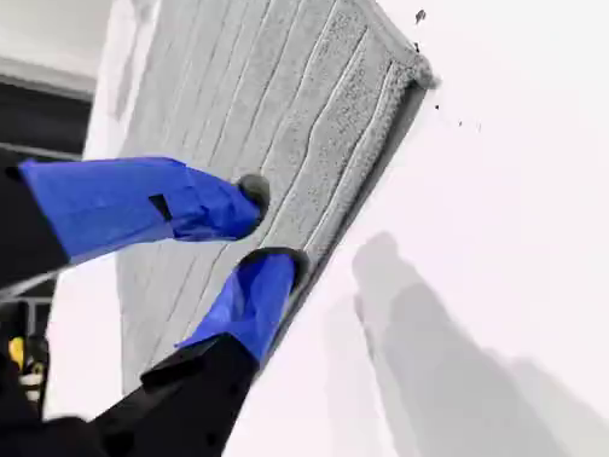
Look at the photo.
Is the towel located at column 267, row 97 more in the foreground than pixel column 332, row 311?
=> no
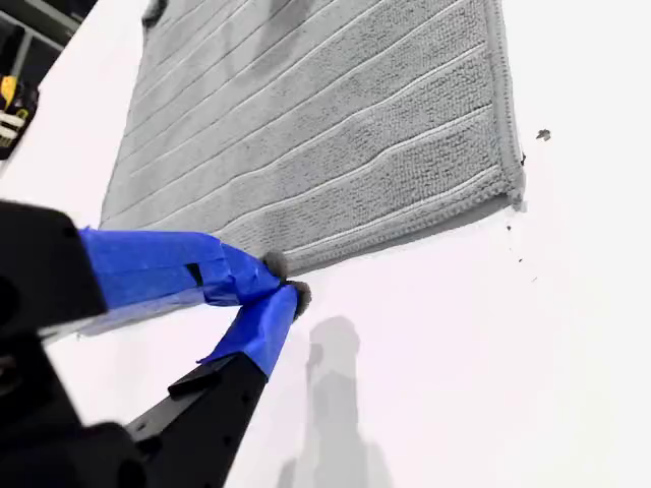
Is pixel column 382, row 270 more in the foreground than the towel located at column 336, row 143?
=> yes
